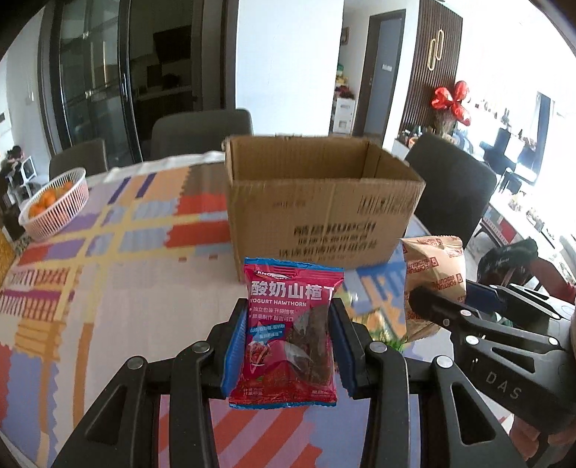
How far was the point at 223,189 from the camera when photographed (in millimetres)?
471

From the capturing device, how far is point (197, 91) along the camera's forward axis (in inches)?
50.17

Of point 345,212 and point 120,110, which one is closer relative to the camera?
point 345,212

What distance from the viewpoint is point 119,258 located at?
1.012ft

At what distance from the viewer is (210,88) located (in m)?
1.214

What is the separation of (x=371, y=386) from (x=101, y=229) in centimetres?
51.6

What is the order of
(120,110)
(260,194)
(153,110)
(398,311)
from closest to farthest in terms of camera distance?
(260,194) → (398,311) → (120,110) → (153,110)

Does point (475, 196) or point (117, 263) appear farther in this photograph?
point (475, 196)

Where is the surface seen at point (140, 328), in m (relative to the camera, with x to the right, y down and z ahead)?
(-0.187, 0.117, 0.227)

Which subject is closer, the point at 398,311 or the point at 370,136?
the point at 398,311

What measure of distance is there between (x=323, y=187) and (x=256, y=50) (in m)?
1.258

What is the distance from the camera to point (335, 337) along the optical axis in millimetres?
91

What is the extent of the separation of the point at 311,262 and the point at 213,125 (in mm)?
640

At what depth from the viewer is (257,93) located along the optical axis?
3.778 feet

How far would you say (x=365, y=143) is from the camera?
338 mm

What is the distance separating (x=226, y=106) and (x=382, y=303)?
1.328 metres

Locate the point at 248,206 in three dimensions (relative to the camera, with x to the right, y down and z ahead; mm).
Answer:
(-37, -26, 212)

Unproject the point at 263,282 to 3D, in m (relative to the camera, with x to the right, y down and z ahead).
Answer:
(-0.013, 0.025, 0.115)

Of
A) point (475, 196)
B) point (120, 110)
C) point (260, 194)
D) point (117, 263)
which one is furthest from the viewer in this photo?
point (120, 110)

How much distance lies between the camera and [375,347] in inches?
2.81

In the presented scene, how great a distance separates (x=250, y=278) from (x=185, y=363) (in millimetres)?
60

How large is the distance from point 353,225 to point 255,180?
170 millimetres

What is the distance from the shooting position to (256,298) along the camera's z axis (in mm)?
110
